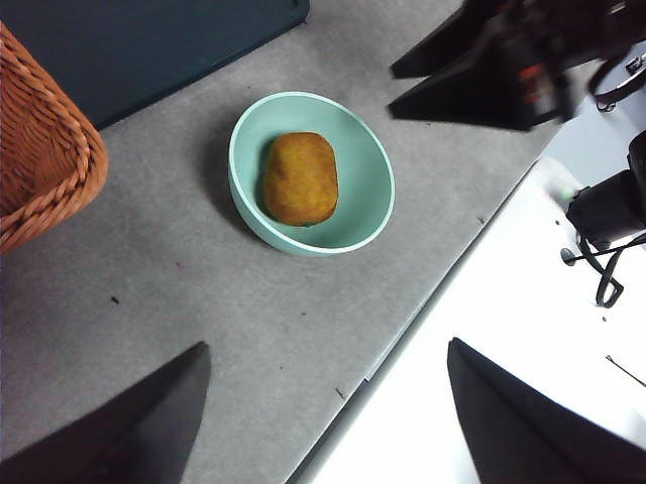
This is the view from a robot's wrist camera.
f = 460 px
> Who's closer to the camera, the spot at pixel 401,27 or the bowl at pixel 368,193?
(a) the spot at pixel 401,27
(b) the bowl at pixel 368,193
(b)
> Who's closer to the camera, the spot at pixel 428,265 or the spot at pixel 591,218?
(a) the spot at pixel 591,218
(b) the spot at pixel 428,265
(b)
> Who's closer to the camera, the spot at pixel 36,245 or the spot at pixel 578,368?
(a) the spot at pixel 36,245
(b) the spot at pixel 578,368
(a)
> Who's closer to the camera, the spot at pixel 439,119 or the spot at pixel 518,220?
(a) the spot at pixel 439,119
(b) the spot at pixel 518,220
(a)
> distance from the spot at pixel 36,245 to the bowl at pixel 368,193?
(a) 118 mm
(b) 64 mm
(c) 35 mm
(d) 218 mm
(d)
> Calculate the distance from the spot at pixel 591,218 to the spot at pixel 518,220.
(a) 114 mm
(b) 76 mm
(b)
